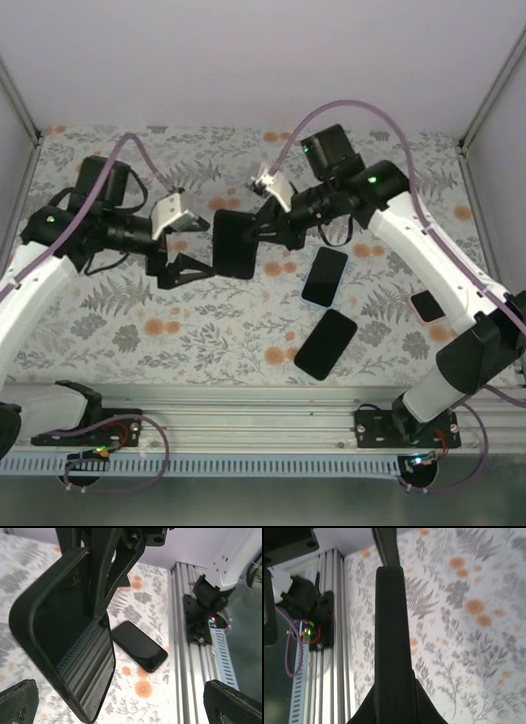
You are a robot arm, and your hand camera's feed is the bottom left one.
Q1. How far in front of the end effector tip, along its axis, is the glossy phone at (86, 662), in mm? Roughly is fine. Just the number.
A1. 33

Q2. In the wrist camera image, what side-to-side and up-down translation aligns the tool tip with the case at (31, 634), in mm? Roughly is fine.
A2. 38 left / 37 up

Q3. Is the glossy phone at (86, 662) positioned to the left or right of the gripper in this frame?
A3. left

